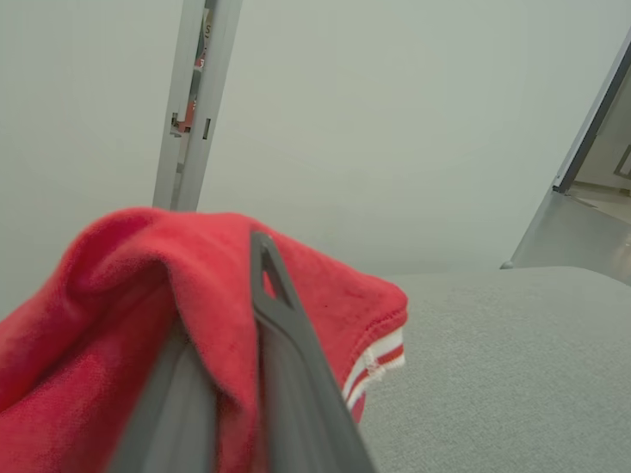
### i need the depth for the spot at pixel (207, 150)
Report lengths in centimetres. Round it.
about 68 centimetres

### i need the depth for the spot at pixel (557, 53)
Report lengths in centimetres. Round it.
about 100 centimetres

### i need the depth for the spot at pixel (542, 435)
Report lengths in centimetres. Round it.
about 45 centimetres

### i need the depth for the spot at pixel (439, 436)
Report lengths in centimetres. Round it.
about 39 centimetres

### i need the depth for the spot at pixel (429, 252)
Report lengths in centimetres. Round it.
about 111 centimetres

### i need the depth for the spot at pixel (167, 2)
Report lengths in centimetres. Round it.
about 54 centimetres

